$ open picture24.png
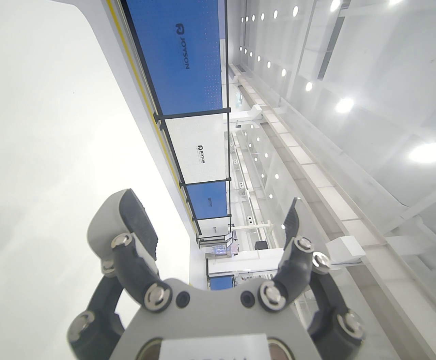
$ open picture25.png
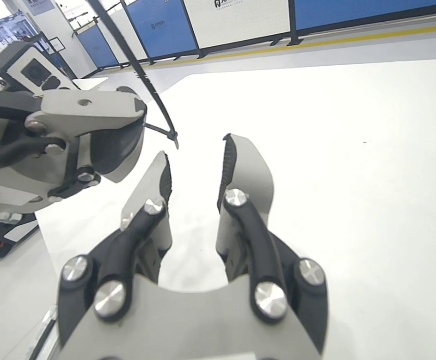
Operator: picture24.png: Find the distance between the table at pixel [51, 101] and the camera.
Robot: Around 0.21 m
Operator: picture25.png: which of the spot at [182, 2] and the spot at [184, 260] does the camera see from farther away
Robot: The spot at [182, 2]
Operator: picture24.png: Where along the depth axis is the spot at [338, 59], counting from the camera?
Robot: Around 2.55 m
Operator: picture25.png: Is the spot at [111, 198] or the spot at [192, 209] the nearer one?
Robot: The spot at [192, 209]
